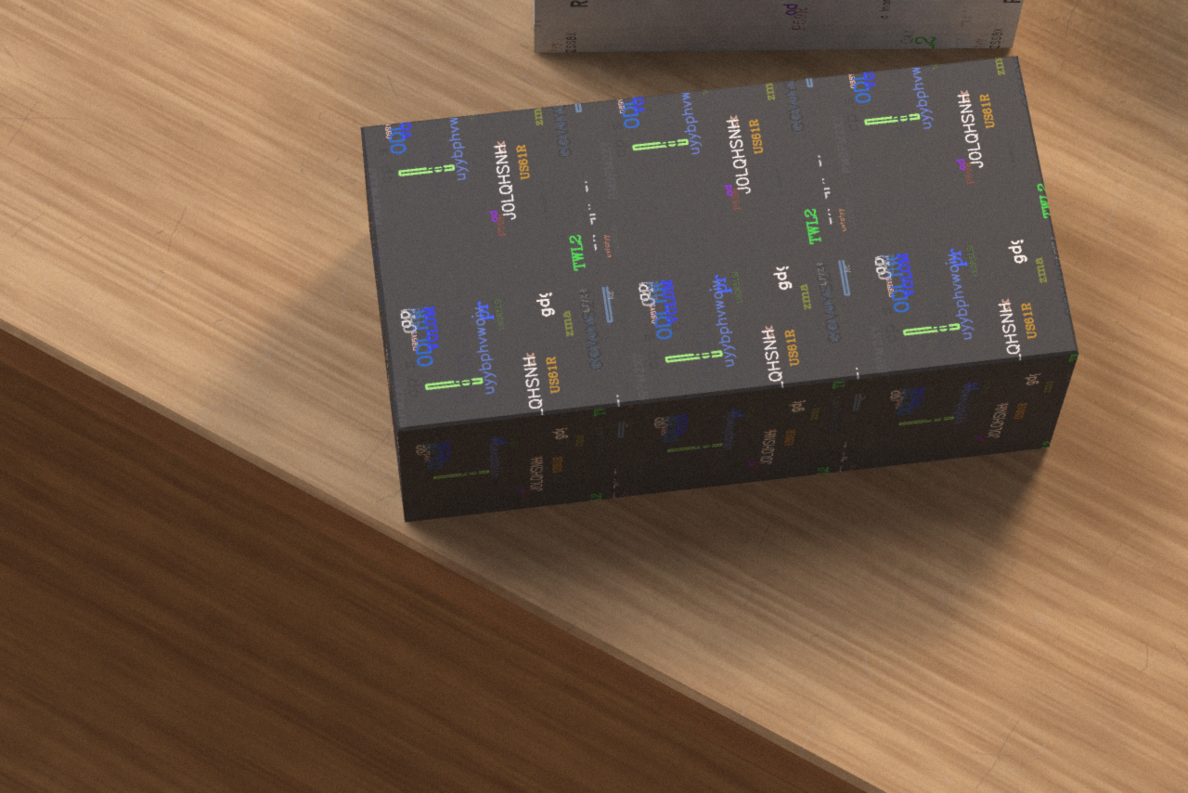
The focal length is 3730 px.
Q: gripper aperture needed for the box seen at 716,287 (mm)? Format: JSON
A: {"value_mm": 110}
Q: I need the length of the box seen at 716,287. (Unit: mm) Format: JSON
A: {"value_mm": 183}
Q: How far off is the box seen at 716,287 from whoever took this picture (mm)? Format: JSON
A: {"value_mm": 1000}
